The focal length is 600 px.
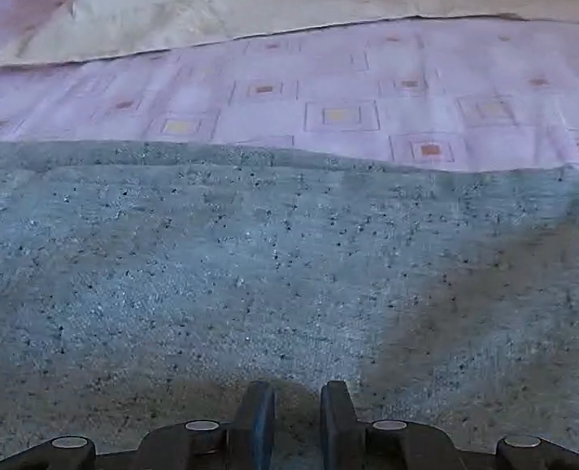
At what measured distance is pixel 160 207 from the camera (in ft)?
0.74

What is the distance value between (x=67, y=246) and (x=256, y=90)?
0.16 m

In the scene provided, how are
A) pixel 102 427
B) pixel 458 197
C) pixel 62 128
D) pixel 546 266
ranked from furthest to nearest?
pixel 62 128
pixel 458 197
pixel 546 266
pixel 102 427

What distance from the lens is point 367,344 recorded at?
0.17m

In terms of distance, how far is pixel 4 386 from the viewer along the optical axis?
157mm

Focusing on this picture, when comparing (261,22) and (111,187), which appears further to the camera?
(261,22)

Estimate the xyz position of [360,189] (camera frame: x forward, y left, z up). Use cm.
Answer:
(22.6, -2.7, 1.7)

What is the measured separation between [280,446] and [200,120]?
0.21m

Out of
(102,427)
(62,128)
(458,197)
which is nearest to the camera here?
(102,427)

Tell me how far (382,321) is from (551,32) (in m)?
0.34

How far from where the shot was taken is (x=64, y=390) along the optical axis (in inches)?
6.33

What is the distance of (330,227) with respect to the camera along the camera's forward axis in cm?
21.2

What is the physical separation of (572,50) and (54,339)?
376mm

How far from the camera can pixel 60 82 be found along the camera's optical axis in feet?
1.26

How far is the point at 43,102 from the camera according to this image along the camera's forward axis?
359 mm

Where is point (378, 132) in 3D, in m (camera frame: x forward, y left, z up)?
(0.287, -0.043, 0.049)

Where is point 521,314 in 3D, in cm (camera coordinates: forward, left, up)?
(17.1, -7.0, -2.3)

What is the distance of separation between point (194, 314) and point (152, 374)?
0.083ft

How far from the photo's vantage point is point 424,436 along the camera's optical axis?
9.0 centimetres

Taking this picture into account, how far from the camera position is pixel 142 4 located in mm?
442

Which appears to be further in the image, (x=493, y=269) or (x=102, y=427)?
(x=493, y=269)

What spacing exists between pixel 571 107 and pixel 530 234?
144 millimetres

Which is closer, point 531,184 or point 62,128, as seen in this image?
point 531,184
